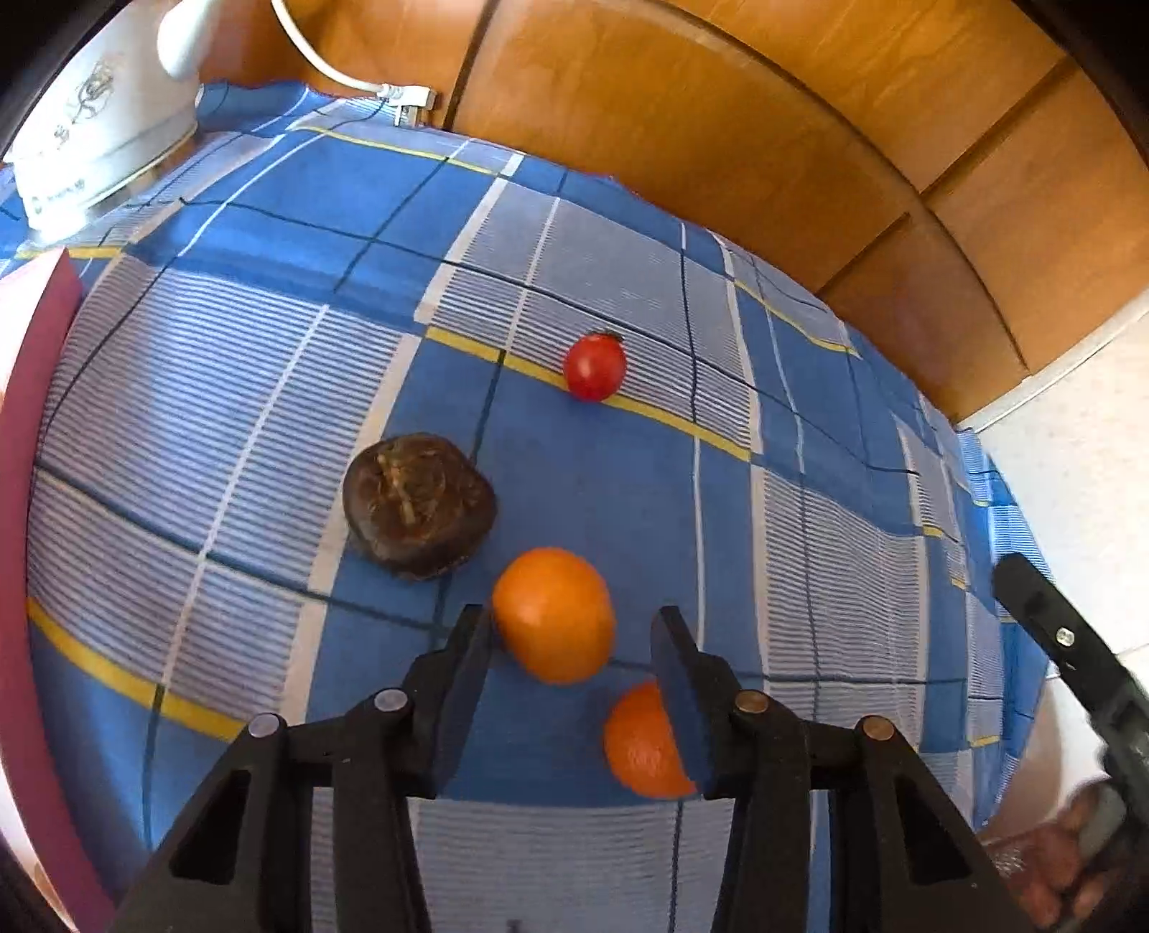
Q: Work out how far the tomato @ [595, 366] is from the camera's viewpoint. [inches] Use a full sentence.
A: From the viewpoint of this photo, the tomato @ [595, 366] is 6.6 inches away.
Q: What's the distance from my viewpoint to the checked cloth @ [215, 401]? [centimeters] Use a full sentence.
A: The checked cloth @ [215, 401] appears at a camera distance of 11.5 centimeters.
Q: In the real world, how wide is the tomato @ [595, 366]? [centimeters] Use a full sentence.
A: The real-world width of the tomato @ [595, 366] is close to 2.6 centimeters.
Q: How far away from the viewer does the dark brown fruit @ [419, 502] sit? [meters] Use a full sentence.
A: In this image, the depth of the dark brown fruit @ [419, 502] is roughly 0.115 meters.
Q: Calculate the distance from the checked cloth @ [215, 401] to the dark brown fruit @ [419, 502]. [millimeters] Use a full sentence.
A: From the checked cloth @ [215, 401] to the dark brown fruit @ [419, 502] it is 91 millimeters.
